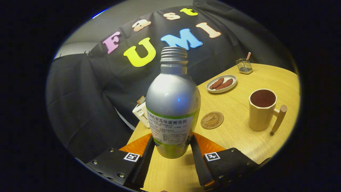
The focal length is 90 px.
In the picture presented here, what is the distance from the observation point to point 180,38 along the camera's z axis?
64.1 centimetres

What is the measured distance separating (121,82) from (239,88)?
0.945 m

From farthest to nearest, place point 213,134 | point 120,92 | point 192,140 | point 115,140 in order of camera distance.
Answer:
point 120,92
point 115,140
point 213,134
point 192,140

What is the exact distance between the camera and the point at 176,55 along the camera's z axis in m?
0.072

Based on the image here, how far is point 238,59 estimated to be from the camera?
0.673 meters

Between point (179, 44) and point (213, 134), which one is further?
point (179, 44)

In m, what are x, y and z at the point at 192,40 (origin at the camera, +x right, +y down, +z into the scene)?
(0.184, -0.663, 0.642)

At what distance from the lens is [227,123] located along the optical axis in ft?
0.792

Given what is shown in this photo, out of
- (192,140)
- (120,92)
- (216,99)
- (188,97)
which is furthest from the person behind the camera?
(120,92)

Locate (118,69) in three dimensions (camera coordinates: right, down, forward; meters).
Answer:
(-0.545, -0.345, 0.696)

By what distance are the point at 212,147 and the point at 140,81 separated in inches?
30.99

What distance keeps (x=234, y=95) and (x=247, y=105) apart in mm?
111

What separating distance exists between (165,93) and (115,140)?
2.852 ft

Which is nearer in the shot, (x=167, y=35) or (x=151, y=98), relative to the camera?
(x=151, y=98)

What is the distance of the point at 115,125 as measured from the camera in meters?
0.684

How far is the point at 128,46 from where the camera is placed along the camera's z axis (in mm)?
636

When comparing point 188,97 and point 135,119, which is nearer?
point 188,97

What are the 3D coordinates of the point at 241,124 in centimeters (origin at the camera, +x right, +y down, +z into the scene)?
(21.5, 9.0, 20.3)

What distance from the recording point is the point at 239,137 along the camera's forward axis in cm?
17.0

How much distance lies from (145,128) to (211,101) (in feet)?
1.399

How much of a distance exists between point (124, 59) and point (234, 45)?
1.214 m

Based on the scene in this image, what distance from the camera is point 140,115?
0.434m

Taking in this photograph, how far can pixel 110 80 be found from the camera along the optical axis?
72.0 cm
